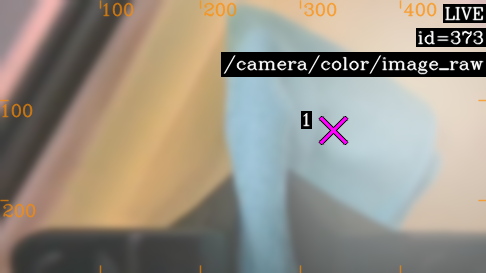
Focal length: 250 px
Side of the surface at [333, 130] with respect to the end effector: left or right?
right
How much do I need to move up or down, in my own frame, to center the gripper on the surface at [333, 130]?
up 1.4 centimetres
